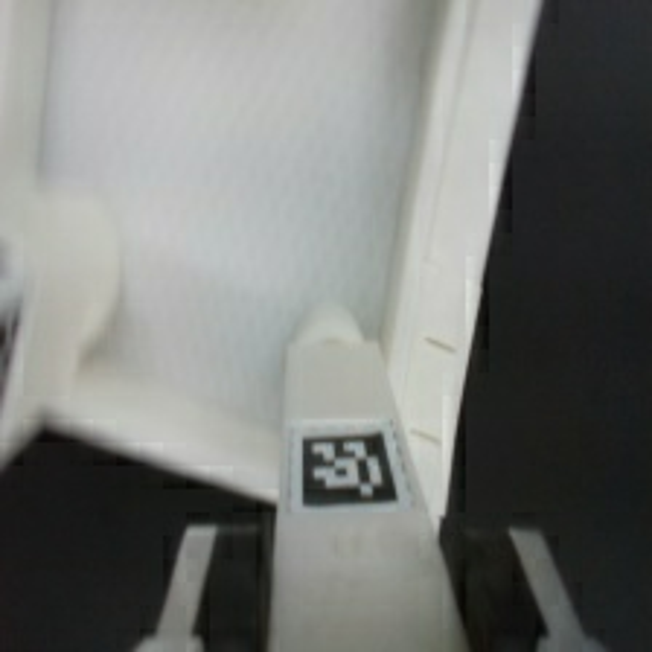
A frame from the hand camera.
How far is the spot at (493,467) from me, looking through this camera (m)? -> About 0.201 metres
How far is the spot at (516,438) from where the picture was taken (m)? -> About 0.200 metres
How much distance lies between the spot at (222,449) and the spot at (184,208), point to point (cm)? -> About 5.6 centimetres
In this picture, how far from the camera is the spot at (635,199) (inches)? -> About 7.6 inches
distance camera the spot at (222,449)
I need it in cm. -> About 16.9 centimetres
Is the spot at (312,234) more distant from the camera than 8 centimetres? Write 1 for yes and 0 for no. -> 1
